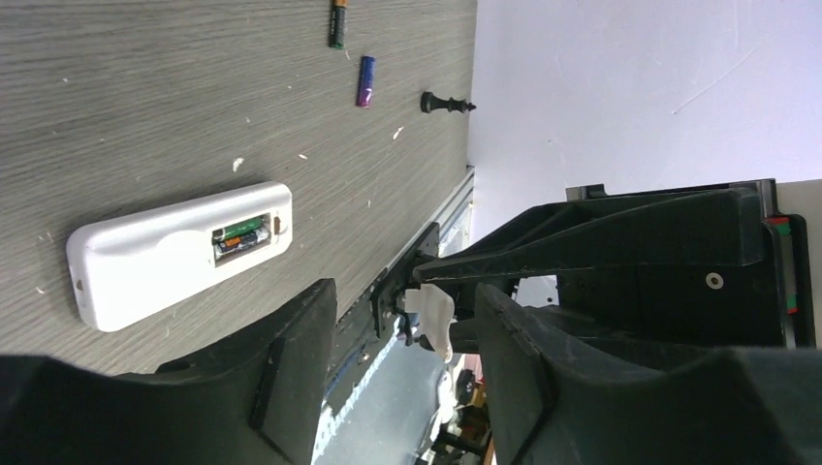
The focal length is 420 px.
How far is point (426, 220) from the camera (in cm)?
61.0
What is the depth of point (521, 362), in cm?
7.9
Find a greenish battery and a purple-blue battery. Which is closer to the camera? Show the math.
Greenish battery: at (249, 225), depth ≈ 24.9 cm
Purple-blue battery: at (366, 65), depth ≈ 35.8 cm
Comparison: 24.9 < 35.8
Closer: greenish battery
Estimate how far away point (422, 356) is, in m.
0.720
